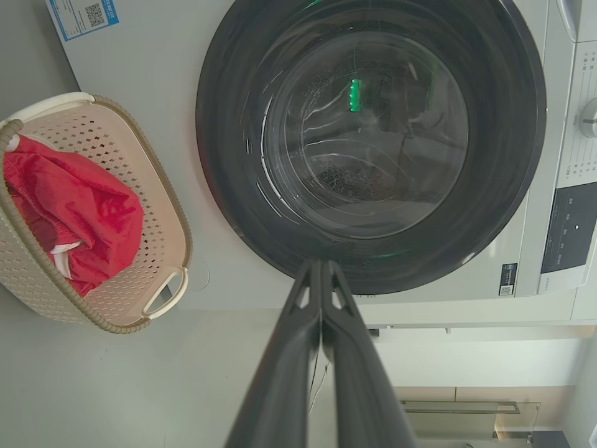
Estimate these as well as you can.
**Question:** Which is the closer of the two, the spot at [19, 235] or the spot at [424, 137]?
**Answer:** spot at [19, 235]

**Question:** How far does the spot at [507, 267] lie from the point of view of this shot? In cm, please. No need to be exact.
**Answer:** 39

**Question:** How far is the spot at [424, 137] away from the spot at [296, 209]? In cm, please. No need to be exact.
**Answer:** 20

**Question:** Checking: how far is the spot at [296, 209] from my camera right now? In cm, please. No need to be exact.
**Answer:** 45

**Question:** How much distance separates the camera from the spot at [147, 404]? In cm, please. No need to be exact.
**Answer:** 54

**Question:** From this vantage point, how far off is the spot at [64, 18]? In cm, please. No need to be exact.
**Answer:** 39

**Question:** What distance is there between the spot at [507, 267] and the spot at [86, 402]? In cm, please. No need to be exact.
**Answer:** 61

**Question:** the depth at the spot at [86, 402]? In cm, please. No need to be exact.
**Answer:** 43

